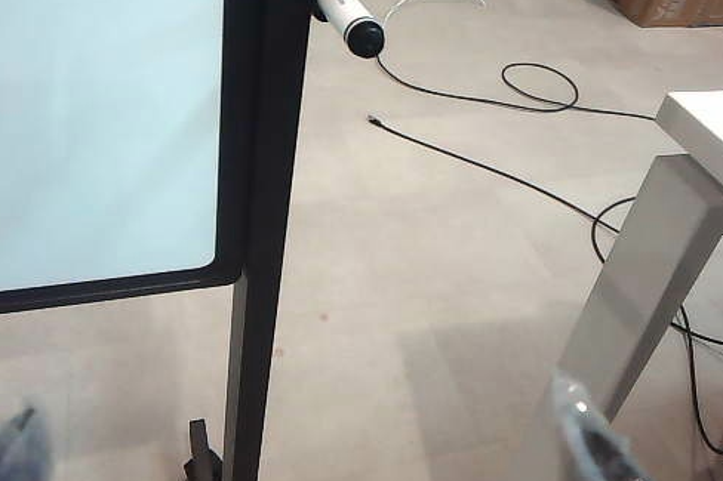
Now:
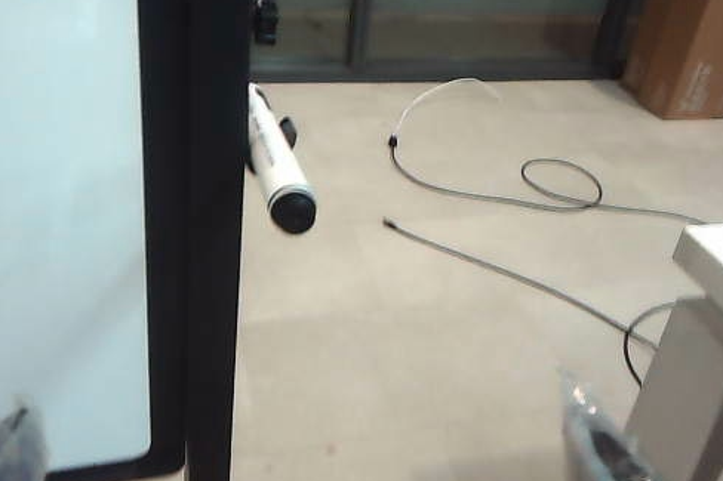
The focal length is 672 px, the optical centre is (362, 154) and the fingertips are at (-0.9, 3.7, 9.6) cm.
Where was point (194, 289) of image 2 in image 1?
[262, 118]
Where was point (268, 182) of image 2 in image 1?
[342, 16]
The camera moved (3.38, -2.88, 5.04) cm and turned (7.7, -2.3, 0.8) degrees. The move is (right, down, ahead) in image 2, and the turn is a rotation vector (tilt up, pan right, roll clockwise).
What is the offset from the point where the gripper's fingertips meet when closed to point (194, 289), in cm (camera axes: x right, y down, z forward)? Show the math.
Match in image 1: (262, 118)
Lens distortion: small
Without the rotation = (262, 118) rotated by (-7.7, 2.3, -0.8) degrees = (289, 210)
Shift in x = 289 − 194 = 95 px
Pixels from centre = 289 − 362 = -73 px
Depth = (focal length × move right − pixels from centre × move ahead) ÷ shift = (672 × 3.38 − (-73) × 5.04) ÷ 95 = (2271.36 − (-367.92)) ÷ 95 = 2639.28 ÷ 95 = 27.8 cm
Right of the camera = (x − centre x) × depth ÷ focal length = (194 − 362) × 27.8 ÷ 672 = -7.0 cm
Down from the camera = (y − centre y) × depth ÷ focal length = (289 − 154) × 27.8 ÷ 672 = 5.6 cm
From the fingertips = (right, down, depth) − fingertips = (-7.0, 5.6, 27.8) − (-0.9, 3.7, 9.6) = (-6.1, 1.9, 18.2) cm
Between the fingers? no
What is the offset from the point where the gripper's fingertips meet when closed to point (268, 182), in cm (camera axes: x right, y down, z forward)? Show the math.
Match in image 1: (342, 16)
Lens distortion: small
Without the rotation = (342, 16) rotated by (-7.7, 2.3, -0.8) degrees = (368, 108)
Shift in x = 368 − 268 = 100 px
Pixels from centre = 368 − 362 = 6 px
Depth = (focal length × move right − pixels from centre × move ahead) ÷ shift = (672 × 3.38 − 6 × 5.04) ÷ 100 = (2271.36 − 30.24) ÷ 100 = 2241.12 ÷ 100 = 22.4 cm
Right of the camera = (x − centre x) × depth ÷ focal length = (268 − 362) × 22.4 ÷ 672 = -3.1 cm
Down from the camera = (y − centre y) × depth ÷ focal length = (182 − 154) × 22.4 ÷ 672 = 0.9 cm
From the fingertips = (right, down, depth) − fingertips = (-3.1, 0.9, 22.4) − (-0.9, 3.7, 9.6) = (-2.2, -2.8, 12.8) cm
Between the fingers? no
